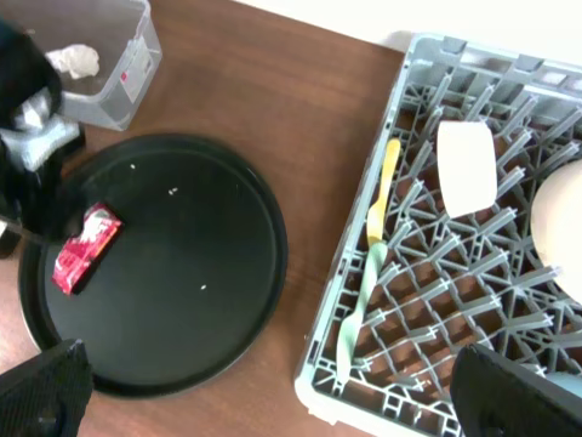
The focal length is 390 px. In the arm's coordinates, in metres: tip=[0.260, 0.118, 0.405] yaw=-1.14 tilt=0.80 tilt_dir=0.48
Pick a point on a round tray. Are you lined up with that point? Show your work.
Round tray: at (171, 307)
Going straight down, the gripper lands at: (290, 369)
Gap right in the picture ≈ -0.155 m
Gap up in the picture ≈ 0.075 m
Picture right, in the arm's axes = (cos(yaw), sin(yaw)) = (cos(-1.14), sin(-1.14)) = (0.418, -0.909)
Picture up, in the arm's axes = (-sin(yaw), cos(yaw)) = (0.909, 0.418)
Move = gap right * picture right + gap up * picture up = -0.155 * (0.418, -0.909) + 0.075 * (0.909, 0.418) = (0.003, 0.172) m
Goal = tip + move = (0.260, 0.118) + (0.003, 0.172) = (0.263, 0.290) m
Length of the move = sqrt(0.003^2 + 0.172^2) = 0.172 m
Lined up (within 0.02 m)? 0.172 >= 0.02, so no
